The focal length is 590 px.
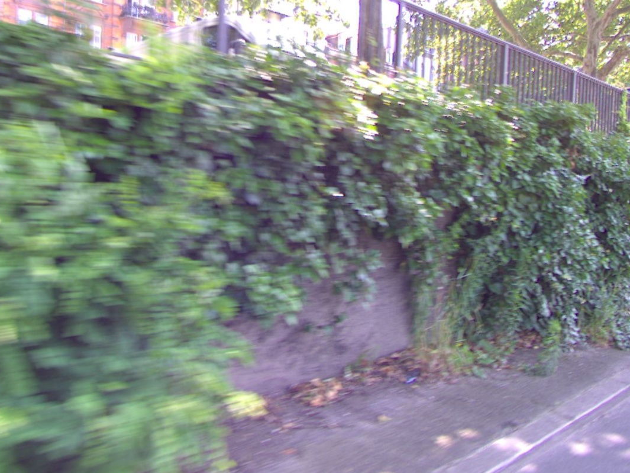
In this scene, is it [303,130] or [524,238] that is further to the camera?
[524,238]

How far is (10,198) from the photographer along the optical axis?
2112 mm

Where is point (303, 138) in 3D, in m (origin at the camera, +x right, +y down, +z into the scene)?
(-0.07, -0.51, 3.19)

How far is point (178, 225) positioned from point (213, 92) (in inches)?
36.3

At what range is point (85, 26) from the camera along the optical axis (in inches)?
98.2

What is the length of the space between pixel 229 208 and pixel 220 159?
12.5 inches

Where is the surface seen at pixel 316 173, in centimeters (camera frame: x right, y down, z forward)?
(1, -37, 367)

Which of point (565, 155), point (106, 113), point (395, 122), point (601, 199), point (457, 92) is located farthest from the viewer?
point (601, 199)

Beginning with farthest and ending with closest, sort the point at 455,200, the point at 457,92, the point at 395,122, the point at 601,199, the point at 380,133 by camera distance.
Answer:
1. the point at 601,199
2. the point at 457,92
3. the point at 455,200
4. the point at 380,133
5. the point at 395,122

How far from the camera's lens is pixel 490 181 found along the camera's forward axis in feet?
16.3

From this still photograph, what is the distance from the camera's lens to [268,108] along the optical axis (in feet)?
9.73

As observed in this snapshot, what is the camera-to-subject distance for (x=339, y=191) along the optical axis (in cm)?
371

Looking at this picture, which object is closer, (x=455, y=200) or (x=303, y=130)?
(x=303, y=130)

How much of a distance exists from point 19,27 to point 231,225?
131cm

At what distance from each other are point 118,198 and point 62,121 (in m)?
0.42

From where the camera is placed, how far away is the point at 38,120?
2180mm

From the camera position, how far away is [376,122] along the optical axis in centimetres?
379

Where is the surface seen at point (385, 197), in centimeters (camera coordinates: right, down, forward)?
(49, -27, 428)

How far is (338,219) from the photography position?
376 centimetres

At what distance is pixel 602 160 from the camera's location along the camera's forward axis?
644 centimetres

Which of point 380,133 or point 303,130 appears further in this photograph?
point 380,133

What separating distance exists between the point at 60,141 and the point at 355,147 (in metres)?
1.91

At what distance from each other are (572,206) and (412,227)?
2083 millimetres
